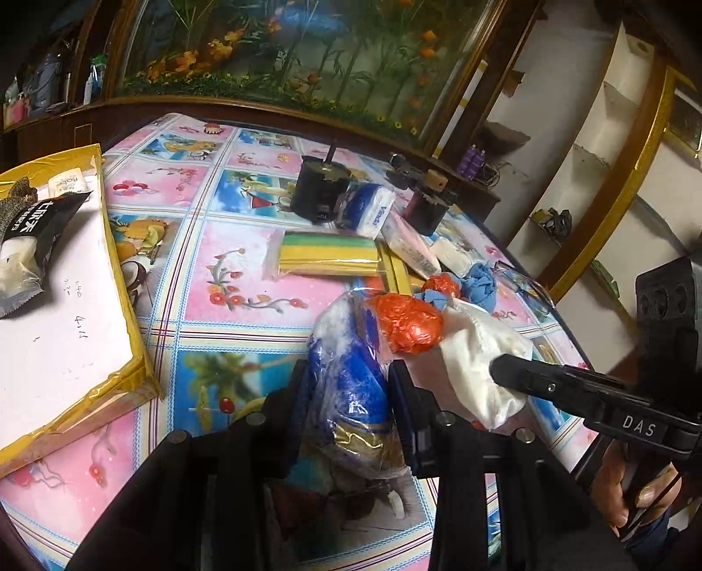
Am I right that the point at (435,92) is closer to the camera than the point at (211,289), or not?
no
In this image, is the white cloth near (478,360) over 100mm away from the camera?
yes
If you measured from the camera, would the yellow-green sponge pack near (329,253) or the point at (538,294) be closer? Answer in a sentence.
Depth-wise, of the yellow-green sponge pack near (329,253) and the point at (538,294), the nearer is the yellow-green sponge pack near (329,253).
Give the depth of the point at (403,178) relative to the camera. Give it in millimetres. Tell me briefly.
The point at (403,178) appears at a camera distance of 540mm.
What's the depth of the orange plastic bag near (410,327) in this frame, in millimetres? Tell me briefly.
The depth of the orange plastic bag near (410,327) is 175mm.
